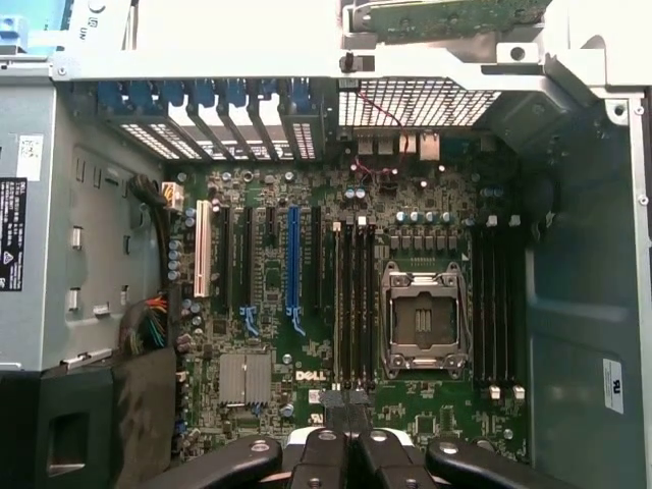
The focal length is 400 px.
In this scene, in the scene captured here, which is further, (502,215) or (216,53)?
(502,215)

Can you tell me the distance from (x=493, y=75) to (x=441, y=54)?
0.039 metres

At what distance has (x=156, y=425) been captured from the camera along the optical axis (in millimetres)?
299

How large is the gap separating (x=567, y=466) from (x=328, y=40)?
1.378 ft

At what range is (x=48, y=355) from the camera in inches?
8.79

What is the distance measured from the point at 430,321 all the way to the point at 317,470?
11.47 inches

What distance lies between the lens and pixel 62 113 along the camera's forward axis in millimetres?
234

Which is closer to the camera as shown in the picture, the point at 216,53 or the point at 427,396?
the point at 216,53

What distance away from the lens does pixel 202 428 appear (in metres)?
0.355

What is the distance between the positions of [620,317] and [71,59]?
1.159 feet

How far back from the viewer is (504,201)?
0.363 metres

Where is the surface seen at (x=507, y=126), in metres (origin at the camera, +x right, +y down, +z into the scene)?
(0.138, -0.092, 0.300)

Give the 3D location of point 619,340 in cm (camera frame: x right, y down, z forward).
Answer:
(17.7, 5.5, 23.8)

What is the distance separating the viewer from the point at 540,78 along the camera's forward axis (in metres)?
0.234

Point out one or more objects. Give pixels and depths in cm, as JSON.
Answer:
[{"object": "processor socket", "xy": [423, 322], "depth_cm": 35.5}]

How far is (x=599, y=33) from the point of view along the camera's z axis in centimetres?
22.8

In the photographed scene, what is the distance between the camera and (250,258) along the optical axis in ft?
1.174

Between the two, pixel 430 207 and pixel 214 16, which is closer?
pixel 430 207
